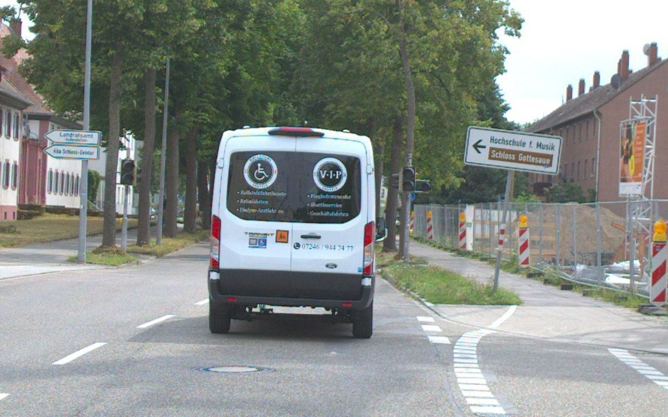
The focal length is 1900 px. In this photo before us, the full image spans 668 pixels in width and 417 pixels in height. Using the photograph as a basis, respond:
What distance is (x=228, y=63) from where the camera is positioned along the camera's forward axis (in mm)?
75534

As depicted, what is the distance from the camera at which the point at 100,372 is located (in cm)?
1718

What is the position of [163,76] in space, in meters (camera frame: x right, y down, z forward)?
(-5.80, -4.48, 64.61)

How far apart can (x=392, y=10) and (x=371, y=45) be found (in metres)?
6.10

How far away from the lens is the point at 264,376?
675 inches

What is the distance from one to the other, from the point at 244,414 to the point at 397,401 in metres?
1.71

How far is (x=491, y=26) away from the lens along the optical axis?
199 feet

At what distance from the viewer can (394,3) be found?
6125cm

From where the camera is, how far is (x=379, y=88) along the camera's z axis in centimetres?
6329

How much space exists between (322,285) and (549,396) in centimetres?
598

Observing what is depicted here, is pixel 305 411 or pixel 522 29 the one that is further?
pixel 522 29

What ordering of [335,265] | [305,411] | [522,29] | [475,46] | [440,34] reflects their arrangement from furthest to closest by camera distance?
[522,29] → [475,46] → [440,34] → [335,265] → [305,411]

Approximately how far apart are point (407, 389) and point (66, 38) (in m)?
37.9

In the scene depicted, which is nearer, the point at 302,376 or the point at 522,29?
the point at 302,376

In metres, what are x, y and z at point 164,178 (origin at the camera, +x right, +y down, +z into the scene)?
(-5.78, -1.03, 64.57)

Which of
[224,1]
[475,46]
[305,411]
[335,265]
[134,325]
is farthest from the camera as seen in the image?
[475,46]

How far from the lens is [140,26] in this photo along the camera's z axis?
5363 centimetres

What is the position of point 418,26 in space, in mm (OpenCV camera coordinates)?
(2670, -5712, 60136)

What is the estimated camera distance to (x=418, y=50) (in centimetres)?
6079

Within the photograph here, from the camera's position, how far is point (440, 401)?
50.0 ft

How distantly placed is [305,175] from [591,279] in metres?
23.2

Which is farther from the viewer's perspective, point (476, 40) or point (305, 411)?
point (476, 40)

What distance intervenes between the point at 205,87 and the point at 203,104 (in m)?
1.91
